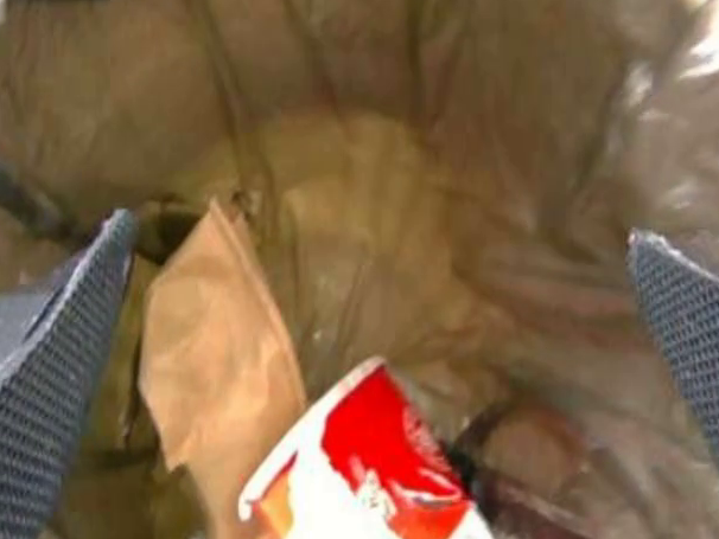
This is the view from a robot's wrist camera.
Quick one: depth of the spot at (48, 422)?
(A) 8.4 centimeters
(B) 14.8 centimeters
(A)
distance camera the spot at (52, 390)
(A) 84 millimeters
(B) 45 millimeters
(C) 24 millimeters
(A)
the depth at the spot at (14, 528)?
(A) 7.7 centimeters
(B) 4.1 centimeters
(A)
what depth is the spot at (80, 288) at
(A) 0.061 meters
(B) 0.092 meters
(B)
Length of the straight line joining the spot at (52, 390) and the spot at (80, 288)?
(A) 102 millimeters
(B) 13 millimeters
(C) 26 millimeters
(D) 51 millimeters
(B)
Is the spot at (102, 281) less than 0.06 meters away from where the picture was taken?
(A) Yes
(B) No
(B)
